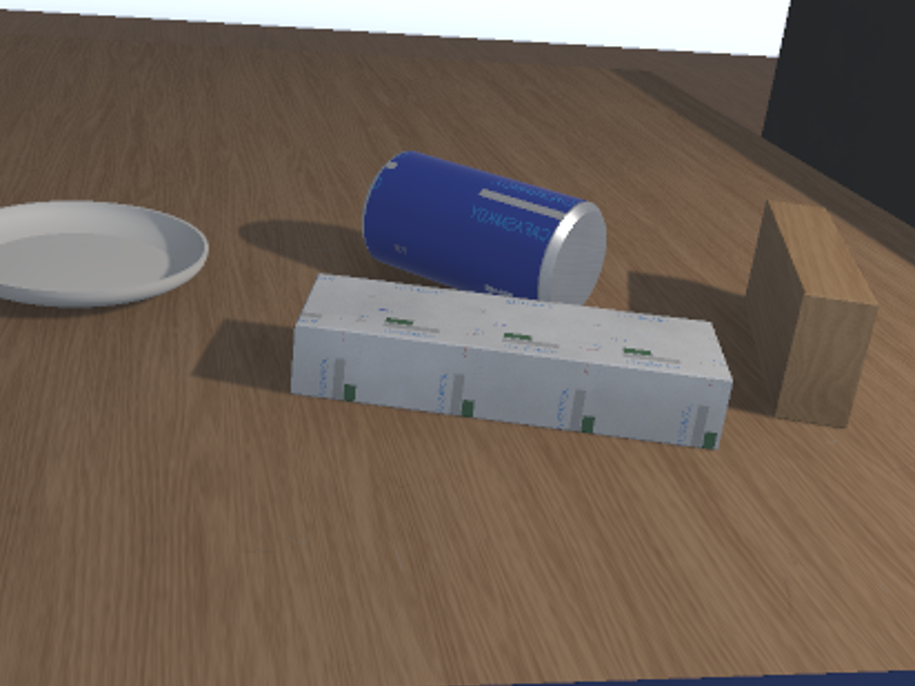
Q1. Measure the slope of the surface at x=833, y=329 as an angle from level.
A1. roughly 90°

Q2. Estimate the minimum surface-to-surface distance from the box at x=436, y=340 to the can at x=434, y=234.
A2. roughly 0.03 meters

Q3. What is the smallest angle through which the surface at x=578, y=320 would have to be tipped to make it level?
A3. roughly 0°

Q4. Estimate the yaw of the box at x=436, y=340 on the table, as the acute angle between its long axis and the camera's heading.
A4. roughly 90°

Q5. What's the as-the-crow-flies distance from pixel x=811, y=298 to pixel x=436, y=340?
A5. roughly 0.17 meters

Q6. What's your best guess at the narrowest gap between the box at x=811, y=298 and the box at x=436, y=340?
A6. roughly 0.03 meters

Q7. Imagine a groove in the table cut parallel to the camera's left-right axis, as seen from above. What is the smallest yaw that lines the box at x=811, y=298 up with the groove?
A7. roughly 83°

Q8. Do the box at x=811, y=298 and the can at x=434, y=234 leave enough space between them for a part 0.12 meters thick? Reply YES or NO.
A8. NO

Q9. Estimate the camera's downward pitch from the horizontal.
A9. roughly 24°

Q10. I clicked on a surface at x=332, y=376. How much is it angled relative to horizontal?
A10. roughly 90°

